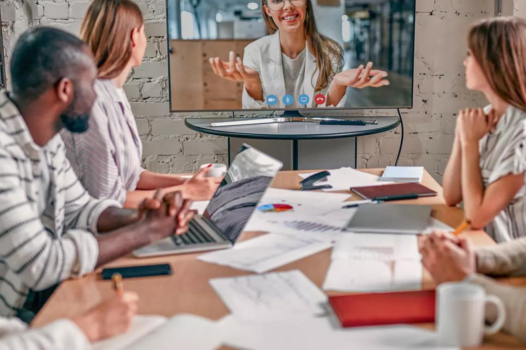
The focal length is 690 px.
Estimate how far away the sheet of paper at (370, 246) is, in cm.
152.1
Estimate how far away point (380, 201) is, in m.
1.93
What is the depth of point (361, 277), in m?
1.34
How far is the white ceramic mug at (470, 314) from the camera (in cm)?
103.2
